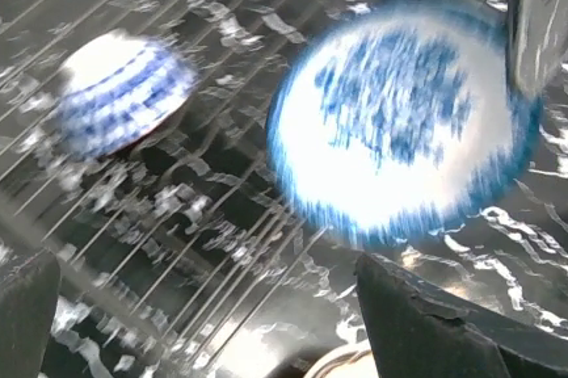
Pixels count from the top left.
The blue-and-white patterned bowl located at (125,83) width, in mm?
100 mm

